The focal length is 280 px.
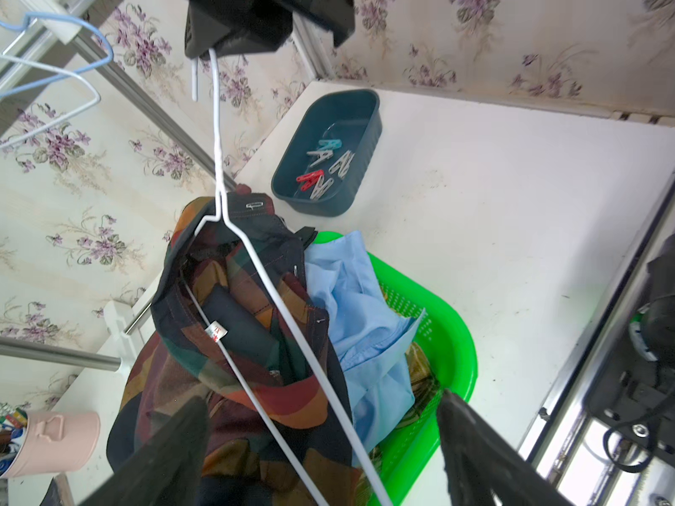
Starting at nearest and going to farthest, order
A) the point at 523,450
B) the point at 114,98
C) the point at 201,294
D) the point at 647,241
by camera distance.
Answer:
the point at 201,294 < the point at 523,450 < the point at 647,241 < the point at 114,98

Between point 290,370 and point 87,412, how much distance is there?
0.567m

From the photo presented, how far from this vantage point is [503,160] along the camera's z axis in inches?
17.18

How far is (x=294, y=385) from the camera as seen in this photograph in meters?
0.230

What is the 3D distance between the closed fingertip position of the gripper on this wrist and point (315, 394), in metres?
0.145

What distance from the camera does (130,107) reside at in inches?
20.99

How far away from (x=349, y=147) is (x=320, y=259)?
314mm

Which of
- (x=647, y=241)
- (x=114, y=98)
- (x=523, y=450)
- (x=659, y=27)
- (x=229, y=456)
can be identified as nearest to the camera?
(x=229, y=456)

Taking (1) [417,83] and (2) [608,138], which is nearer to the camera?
(2) [608,138]

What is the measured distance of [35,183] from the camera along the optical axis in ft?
1.556

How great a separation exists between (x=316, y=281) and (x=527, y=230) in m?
0.283

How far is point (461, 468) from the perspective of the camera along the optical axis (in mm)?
83

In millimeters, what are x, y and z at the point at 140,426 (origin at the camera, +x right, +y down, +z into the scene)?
(-177, 146, 248)

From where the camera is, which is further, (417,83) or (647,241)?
(417,83)

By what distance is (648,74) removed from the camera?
1.341 feet

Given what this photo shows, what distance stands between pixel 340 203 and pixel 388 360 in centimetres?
27.2

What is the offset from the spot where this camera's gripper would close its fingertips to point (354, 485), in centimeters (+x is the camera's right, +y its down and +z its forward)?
(1.7, 12.2, 13.0)

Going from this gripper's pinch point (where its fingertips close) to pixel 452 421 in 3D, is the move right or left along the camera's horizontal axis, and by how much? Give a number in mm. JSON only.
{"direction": "right", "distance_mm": 38}

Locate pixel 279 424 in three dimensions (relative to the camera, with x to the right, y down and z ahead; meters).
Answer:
(-0.047, 0.127, 0.225)

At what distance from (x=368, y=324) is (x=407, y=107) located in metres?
0.443

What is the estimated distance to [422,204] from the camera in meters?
0.459

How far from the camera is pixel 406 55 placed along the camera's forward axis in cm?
60.9

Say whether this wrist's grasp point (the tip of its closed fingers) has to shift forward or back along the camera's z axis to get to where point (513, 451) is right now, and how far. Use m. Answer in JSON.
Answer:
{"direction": "back", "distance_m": 0.026}

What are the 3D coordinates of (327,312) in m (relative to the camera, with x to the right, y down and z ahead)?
(-0.011, 0.054, 0.279)

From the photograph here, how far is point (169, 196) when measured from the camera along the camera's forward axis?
0.634 meters

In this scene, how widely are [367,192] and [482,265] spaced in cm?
22.4

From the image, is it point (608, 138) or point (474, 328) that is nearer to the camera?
point (474, 328)
